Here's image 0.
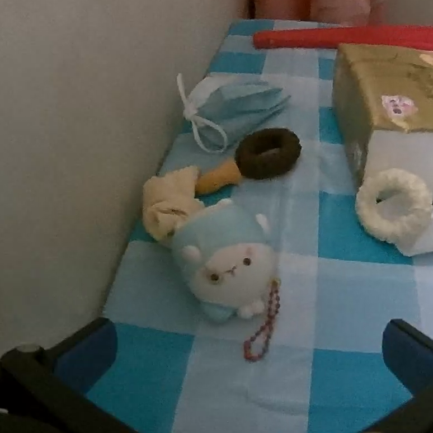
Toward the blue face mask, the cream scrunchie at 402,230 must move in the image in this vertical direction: up.
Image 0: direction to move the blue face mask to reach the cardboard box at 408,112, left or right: right
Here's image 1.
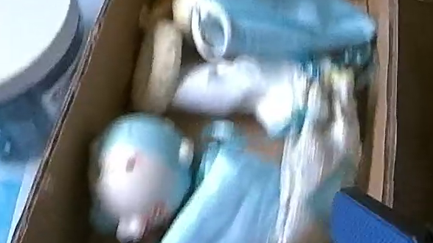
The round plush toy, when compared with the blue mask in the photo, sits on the left.
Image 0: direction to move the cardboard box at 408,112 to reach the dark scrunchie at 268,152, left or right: left
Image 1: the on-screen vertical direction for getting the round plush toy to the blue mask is up
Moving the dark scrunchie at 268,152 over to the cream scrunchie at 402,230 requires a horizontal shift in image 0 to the right.
